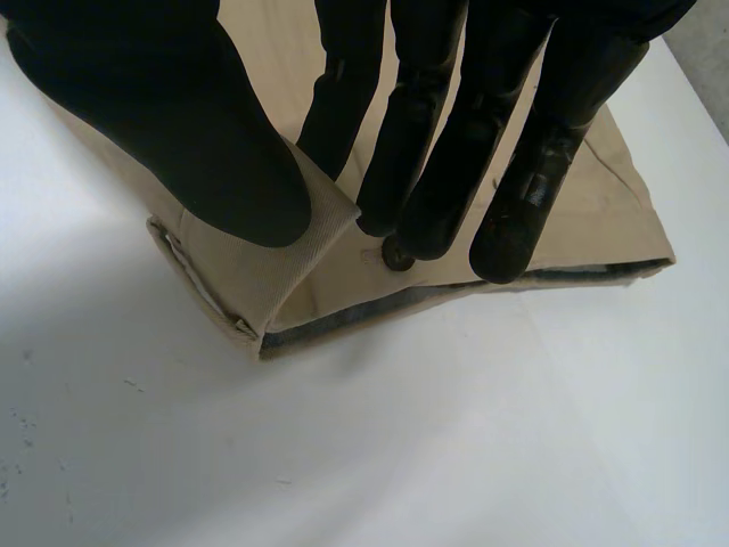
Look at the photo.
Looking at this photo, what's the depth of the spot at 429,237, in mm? 125 millimetres
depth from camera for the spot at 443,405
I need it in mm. 206 millimetres
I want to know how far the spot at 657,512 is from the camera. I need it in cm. 25.7 centimetres
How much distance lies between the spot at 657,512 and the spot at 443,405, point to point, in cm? 16.3 centimetres
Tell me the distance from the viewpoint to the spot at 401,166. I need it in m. 0.142 metres
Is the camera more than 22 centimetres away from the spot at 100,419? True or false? False
